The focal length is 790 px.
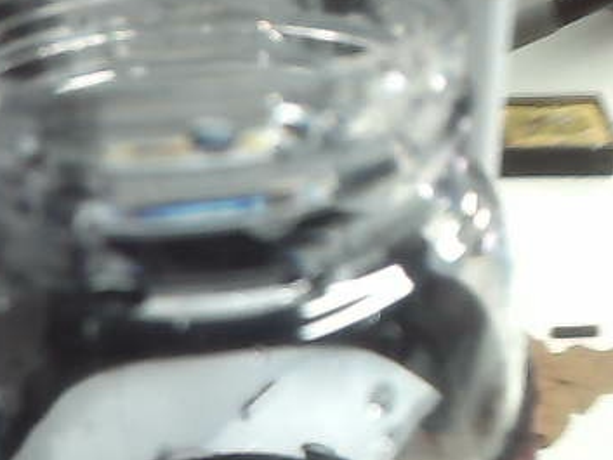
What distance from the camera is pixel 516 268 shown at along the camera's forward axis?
364 millimetres

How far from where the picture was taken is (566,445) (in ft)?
0.918

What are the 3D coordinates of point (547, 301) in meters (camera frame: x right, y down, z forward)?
(0.102, 0.031, 0.344)

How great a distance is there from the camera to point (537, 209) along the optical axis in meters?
0.404

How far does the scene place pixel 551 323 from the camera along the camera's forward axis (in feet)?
1.089

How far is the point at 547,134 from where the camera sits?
0.454 metres

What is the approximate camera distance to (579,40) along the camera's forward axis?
59.4 centimetres

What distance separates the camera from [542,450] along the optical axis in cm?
27.8

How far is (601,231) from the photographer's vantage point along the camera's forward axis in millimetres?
384

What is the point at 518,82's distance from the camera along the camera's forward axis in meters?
0.538
